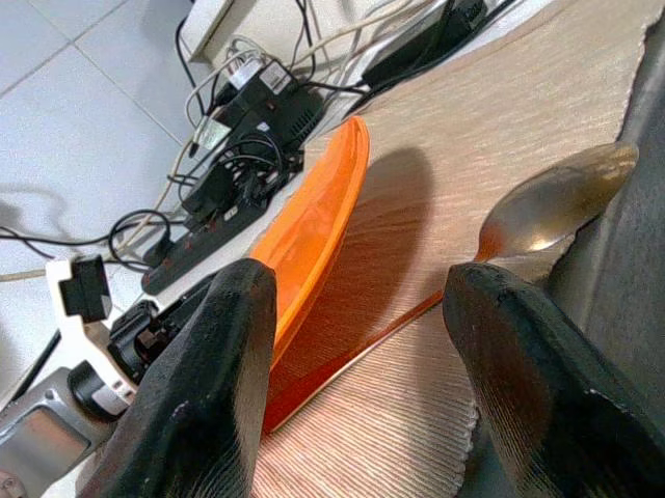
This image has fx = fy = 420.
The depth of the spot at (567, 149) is 7.2 inches.
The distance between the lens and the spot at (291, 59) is 25.8 inches.
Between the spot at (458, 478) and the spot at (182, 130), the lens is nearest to the spot at (458, 478).
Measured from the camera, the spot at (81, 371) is 11.3 inches away.
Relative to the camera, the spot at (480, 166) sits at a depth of 8.9 inches.
